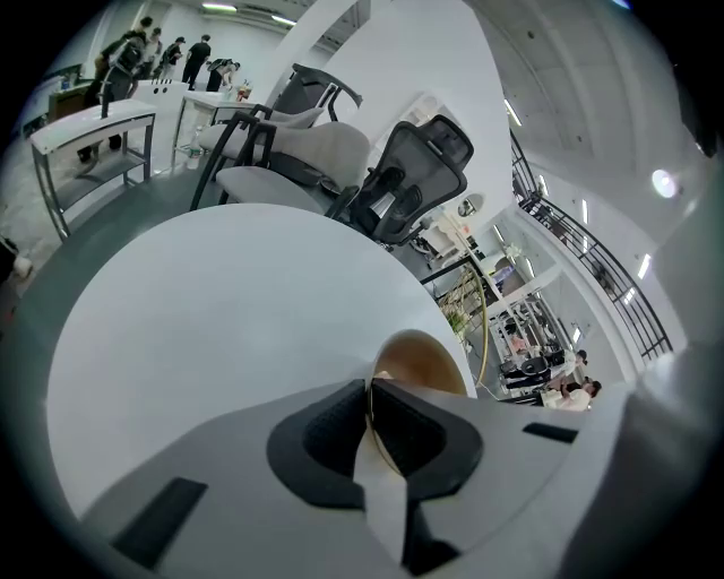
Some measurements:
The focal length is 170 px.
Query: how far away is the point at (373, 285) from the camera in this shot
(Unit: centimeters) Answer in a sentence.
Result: The camera is separated from the point at (373, 285) by 23.7 centimeters.
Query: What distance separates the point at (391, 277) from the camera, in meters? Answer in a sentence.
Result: The estimated depth of the point at (391, 277) from the camera is 0.278 meters.
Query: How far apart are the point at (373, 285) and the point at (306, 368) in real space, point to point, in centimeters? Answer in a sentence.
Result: The Euclidean distance from the point at (373, 285) to the point at (306, 368) measures 14.5 centimeters.
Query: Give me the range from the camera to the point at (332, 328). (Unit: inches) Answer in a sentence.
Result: In this image, the depth of the point at (332, 328) is roughly 6.3 inches.
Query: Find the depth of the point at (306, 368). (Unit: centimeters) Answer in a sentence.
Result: The point at (306, 368) lies at roughly 12.5 centimeters from the camera.
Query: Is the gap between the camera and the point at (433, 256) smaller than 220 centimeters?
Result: No.
